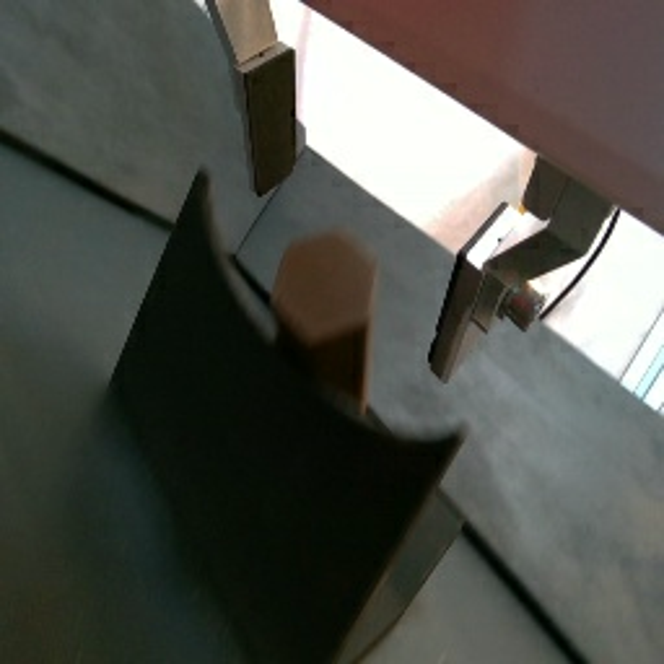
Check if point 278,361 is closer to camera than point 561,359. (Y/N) Y
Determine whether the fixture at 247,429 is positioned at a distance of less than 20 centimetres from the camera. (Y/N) Y
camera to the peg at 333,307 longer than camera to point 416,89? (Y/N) N
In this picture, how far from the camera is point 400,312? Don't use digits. forty-one centimetres
